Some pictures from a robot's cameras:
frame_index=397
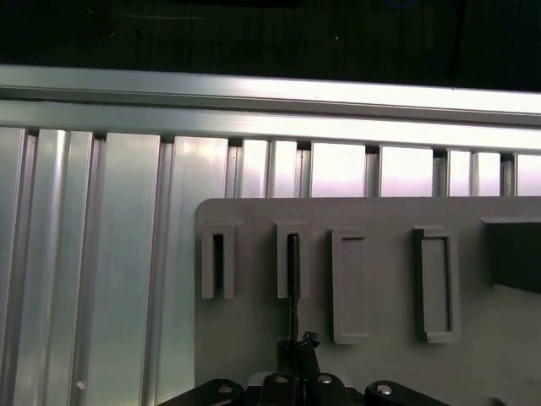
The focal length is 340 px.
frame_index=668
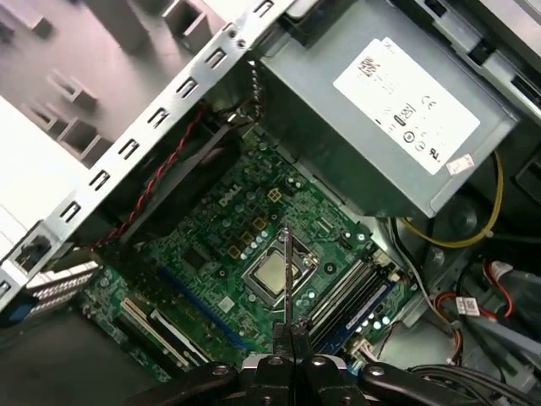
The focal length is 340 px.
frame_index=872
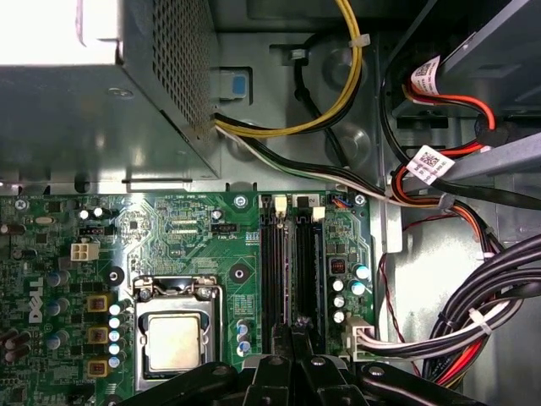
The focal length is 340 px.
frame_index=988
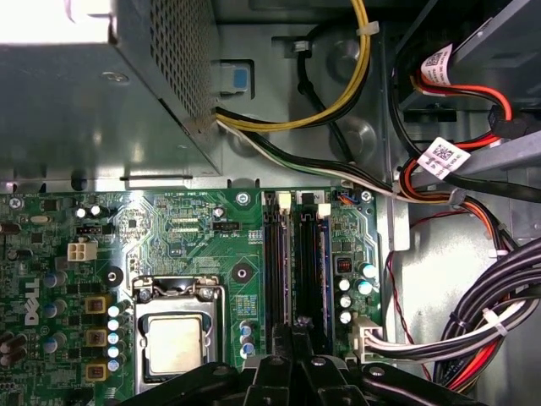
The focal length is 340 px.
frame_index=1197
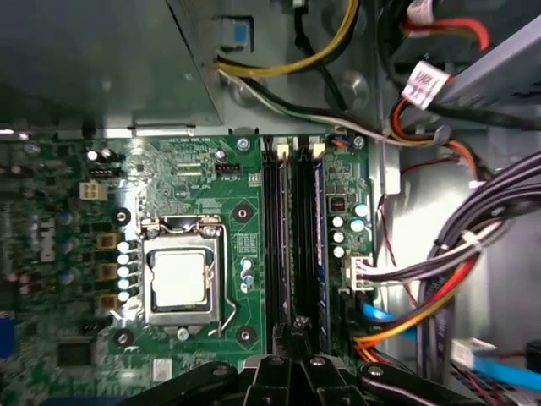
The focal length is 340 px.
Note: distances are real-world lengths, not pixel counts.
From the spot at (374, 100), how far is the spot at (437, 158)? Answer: approximately 2 inches
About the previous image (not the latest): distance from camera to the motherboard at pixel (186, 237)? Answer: approximately 8 inches
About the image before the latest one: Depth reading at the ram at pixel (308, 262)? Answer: approximately 7 inches
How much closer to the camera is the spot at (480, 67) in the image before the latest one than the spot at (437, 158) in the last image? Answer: 3 inches
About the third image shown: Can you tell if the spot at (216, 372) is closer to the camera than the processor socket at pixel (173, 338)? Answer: yes
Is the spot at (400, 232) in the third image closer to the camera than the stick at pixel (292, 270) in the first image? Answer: no
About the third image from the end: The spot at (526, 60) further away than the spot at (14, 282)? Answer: no
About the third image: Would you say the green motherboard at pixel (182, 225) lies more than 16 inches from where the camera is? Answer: no
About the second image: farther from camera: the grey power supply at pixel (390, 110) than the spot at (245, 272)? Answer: no
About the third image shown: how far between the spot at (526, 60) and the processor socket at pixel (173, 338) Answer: approximately 9 inches
